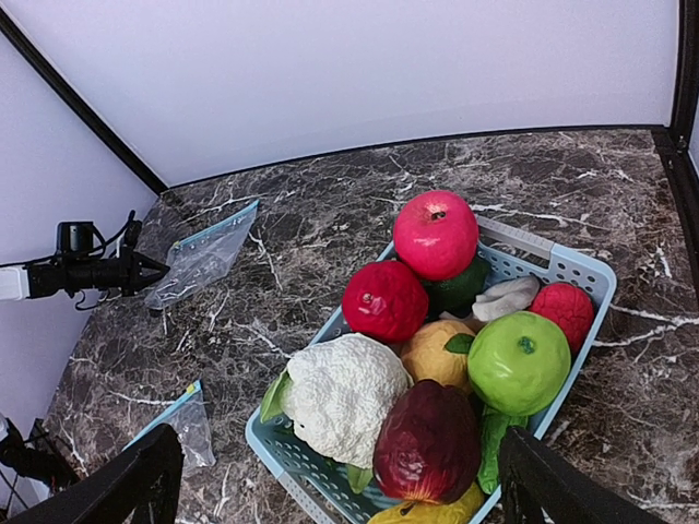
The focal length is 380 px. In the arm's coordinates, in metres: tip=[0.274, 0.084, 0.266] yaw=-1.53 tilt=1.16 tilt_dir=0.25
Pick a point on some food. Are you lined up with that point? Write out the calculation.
Food: pixel (435, 231)
Going straight down, the gripper lands at: (440, 480)
Gap right in the picture: about 0.022 m
Gap up in the picture: about 0.184 m
Picture right, in the arm's axes = (cos(yaw), sin(yaw)) = (cos(-1.53), sin(-1.53)) = (0.041, -0.999)
Picture up, in the arm's axes = (-sin(yaw), cos(yaw)) = (0.999, 0.041)
Move = gap right * picture right + gap up * picture up = 0.022 * (0.041, -0.999) + 0.184 * (0.999, 0.041) = (0.185, -0.014) m
Target = tip + move = (0.274, 0.084) + (0.185, -0.014) = (0.459, 0.070) m
Distance to move = sqrt(0.185^2 + (-0.014)^2) = 0.186 m
Lined up (within 0.02 m)? 0.186 >= 0.02, so no
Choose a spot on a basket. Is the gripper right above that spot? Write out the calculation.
Basket: pixel (295, 464)
Going straight down, the gripper lands at: (440, 480)
Gap right in the picture: about -0.142 m
Gap up in the picture: about 0.027 m
Picture right, in the arm's axes = (cos(yaw), sin(yaw)) = (cos(-1.53), sin(-1.53)) = (0.041, -0.999)
Picture up, in the arm's axes = (-sin(yaw), cos(yaw)) = (0.999, 0.041)
Move = gap right * picture right + gap up * picture up = -0.142 * (0.041, -0.999) + 0.027 * (0.999, 0.041) = (0.021, 0.143) m
Target = tip + move = (0.274, 0.084) + (0.021, 0.143) = (0.295, 0.227) m
Distance to move = sqrt(0.021^2 + 0.143^2) = 0.145 m
Lined up (within 0.02 m)? 0.145 >= 0.02, so no
